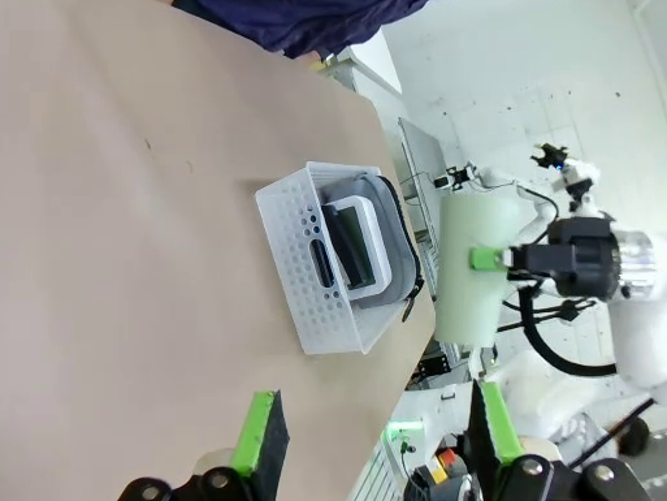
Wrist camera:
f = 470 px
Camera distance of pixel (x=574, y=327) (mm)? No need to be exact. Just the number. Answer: 2895
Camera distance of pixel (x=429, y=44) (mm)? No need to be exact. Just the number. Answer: 3040
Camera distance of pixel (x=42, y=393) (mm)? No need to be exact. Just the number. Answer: 231
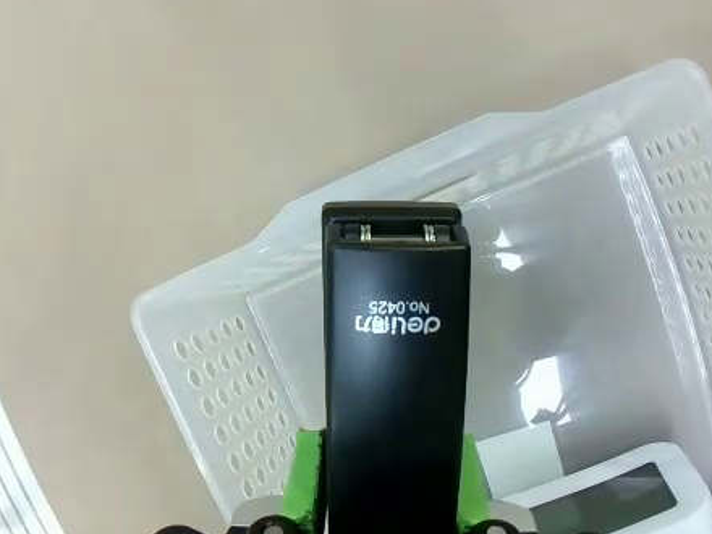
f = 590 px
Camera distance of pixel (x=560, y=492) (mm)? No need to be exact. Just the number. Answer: 236
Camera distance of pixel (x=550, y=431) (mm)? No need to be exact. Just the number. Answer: 251
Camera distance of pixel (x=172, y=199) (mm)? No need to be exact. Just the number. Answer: 281
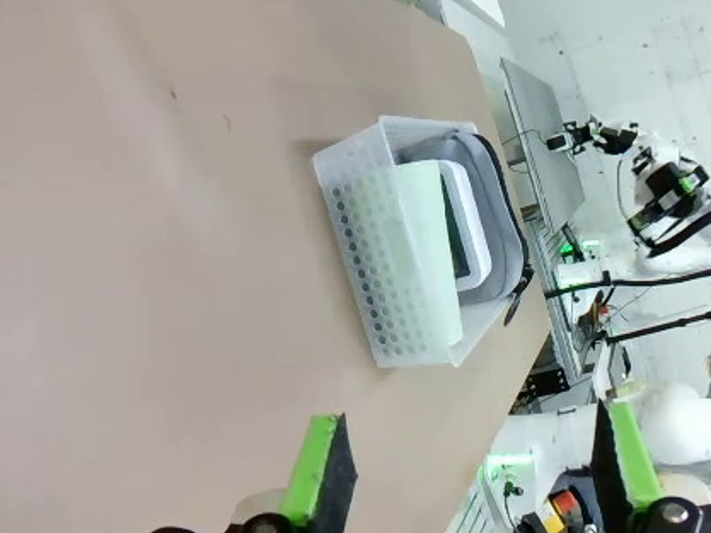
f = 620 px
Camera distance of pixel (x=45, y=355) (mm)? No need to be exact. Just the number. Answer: 265
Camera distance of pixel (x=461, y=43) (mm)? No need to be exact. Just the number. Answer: 1034
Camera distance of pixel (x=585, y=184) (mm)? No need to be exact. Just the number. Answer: 2861
